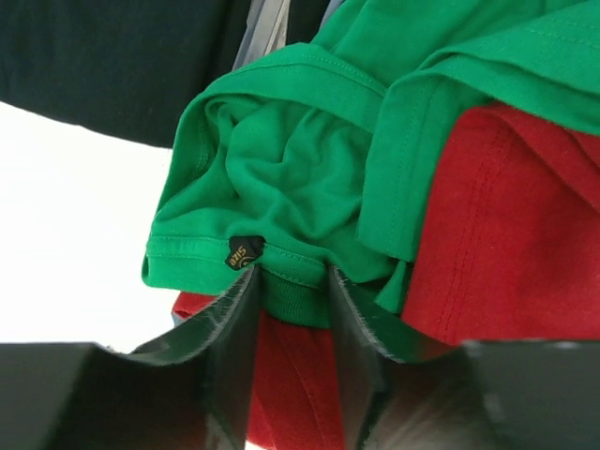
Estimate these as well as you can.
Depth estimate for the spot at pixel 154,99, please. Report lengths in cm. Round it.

29 centimeters

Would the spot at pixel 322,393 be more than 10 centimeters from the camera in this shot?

Yes

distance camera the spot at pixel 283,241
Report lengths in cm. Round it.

14 centimeters

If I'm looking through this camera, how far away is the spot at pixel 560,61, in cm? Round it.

12 centimeters

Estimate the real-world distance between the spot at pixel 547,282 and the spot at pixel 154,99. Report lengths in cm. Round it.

29 centimeters

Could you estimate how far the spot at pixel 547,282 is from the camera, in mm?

143 millimeters

